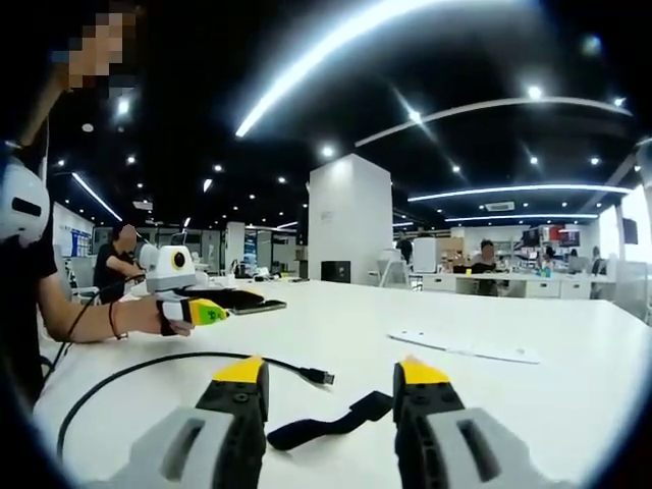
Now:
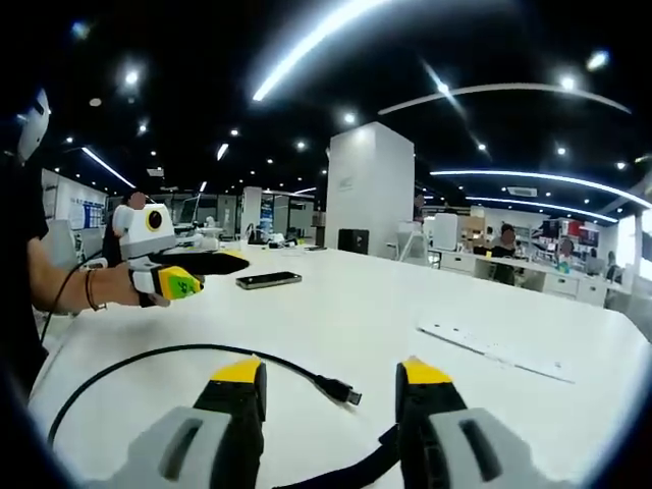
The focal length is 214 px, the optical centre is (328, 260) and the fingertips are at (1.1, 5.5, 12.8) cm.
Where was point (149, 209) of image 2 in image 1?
[173, 250]
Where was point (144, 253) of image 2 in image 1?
[169, 287]
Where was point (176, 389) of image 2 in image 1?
[178, 391]
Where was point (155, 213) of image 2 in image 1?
[179, 254]
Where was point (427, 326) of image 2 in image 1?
[395, 333]
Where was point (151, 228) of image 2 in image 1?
[176, 267]
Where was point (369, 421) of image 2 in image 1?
[343, 396]
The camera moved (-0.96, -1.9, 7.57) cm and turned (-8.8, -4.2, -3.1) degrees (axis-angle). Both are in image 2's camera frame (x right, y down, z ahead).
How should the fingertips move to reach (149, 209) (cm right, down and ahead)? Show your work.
Same point in image 1: (173, 250)
Lens distortion: too large to triangulate
Depth ≈ 19.1 cm
Right of the camera ≈ -22.2 cm
Down from the camera ≈ -6.3 cm
Offset = (right, down, depth) - fingertips = (-22.2, -6.3, 19.1) - (1.1, 5.5, 12.8) = (-23.3, -11.8, 6.3) cm
Between the fingers? no
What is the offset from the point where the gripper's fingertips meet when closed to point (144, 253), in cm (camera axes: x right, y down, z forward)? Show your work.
Same point in image 1: (169, 287)
Lens distortion: too large to triangulate
Depth ≈ 19.1 cm
Right of the camera ≈ -22.7 cm
Down from the camera ≈ -0.9 cm
Offset = (right, down, depth) - fingertips = (-22.7, -0.9, 19.1) - (1.1, 5.5, 12.8) = (-23.8, -6.4, 6.3) cm
Between the fingers? no
